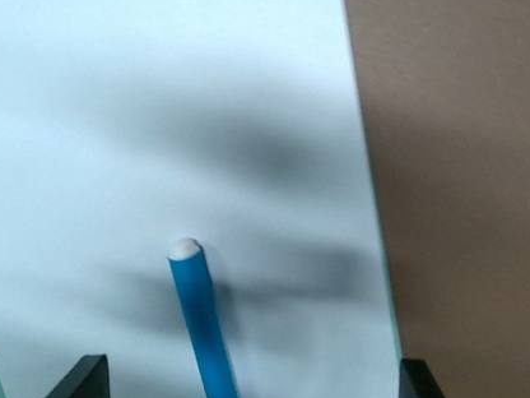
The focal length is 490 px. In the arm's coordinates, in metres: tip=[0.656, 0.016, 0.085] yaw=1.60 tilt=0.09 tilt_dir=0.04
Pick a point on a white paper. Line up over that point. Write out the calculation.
White paper: pixel (136, 114)
Spot straight below the gripper: (267, 276)
Offset right in the picture: about -0.060 m
Offset up in the picture: about 0.081 m
Picture right, in the arm's axes = (cos(yaw), sin(yaw)) = (cos(1.60), sin(1.60)) = (-0.029, 1.000)
Picture up, in the arm's axes = (-sin(yaw), cos(yaw)) = (-1.000, -0.029)
Move = offset right * picture right + offset up * picture up = -0.060 * (-0.029, 1.000) + 0.081 * (-1.000, -0.029) = (-0.079, -0.062) m
Target = tip + move = (0.656, 0.016) + (-0.079, -0.062) = (0.577, -0.046) m
Distance to move = sqrt((-0.079)^2 + (-0.062)^2) = 0.100 m
Lined up already (within 0.02 m)? 0.100 >= 0.02, so no
